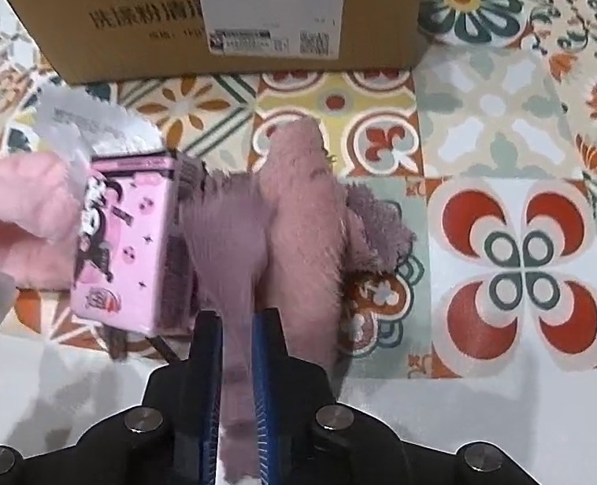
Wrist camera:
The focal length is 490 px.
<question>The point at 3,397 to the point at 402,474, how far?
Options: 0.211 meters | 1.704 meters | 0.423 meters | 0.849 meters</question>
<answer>0.211 meters</answer>
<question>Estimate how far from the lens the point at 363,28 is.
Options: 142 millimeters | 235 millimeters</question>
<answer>235 millimeters</answer>
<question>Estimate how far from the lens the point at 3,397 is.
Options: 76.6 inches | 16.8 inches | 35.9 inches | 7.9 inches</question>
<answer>7.9 inches</answer>
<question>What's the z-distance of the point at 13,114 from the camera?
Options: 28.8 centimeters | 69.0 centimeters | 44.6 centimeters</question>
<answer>28.8 centimeters</answer>
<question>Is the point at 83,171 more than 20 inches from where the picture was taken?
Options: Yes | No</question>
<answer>No</answer>
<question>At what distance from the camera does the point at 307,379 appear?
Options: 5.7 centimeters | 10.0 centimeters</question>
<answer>10.0 centimeters</answer>
